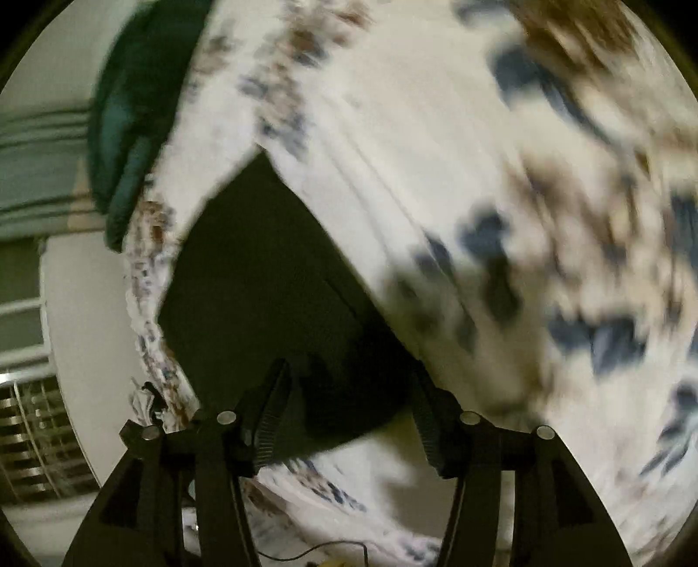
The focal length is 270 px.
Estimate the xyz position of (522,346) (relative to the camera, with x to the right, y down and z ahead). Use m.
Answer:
(0.080, 0.023, 0.101)

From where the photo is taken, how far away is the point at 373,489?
0.162 meters

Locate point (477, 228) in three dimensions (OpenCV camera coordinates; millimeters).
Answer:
(61, -31, 110)

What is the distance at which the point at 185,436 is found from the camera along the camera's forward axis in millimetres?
68

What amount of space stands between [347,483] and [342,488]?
0.55 inches

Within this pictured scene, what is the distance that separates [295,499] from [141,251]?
2.230ft

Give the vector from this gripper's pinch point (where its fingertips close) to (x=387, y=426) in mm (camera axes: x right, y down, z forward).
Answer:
(24, 43, 17)

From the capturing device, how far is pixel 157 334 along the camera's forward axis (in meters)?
0.527

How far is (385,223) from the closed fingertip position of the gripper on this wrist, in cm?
7.8

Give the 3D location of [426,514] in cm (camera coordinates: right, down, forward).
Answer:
(5.4, 14.8, 12.9)

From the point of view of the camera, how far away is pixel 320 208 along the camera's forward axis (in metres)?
0.167

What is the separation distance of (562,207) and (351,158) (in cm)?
11.9

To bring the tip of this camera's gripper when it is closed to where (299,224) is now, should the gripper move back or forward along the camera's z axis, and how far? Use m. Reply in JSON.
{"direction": "forward", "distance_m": 0.050}

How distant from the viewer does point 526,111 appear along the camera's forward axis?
80 millimetres

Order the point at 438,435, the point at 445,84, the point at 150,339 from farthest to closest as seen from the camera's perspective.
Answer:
the point at 150,339
the point at 445,84
the point at 438,435

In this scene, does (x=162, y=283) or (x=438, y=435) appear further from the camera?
(x=162, y=283)

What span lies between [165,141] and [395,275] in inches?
22.51

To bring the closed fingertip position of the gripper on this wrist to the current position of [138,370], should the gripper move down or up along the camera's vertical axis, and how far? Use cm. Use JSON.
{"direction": "down", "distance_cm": 29.5}

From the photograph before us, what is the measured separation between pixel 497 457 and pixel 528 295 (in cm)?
7.4

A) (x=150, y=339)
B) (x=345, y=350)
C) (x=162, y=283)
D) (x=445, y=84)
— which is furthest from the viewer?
(x=150, y=339)

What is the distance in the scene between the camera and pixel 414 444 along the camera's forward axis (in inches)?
5.35

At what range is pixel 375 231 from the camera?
0.144m

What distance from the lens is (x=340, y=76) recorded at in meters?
0.140

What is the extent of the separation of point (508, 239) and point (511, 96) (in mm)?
73

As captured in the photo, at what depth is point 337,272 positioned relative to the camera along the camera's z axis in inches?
6.43

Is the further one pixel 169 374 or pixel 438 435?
pixel 169 374
